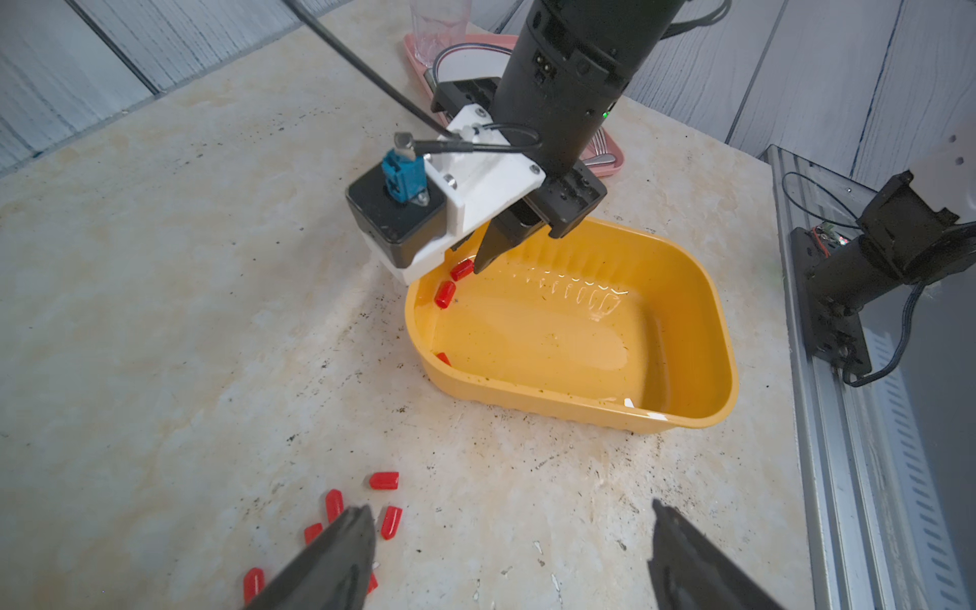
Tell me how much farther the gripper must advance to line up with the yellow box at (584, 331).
Roughly 0.213 m
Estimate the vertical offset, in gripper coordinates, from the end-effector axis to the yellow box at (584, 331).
Down 0.062 m
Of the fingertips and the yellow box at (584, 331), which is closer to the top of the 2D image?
The yellow box at (584, 331)
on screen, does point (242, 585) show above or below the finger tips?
Below
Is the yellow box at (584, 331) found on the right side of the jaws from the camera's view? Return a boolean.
True
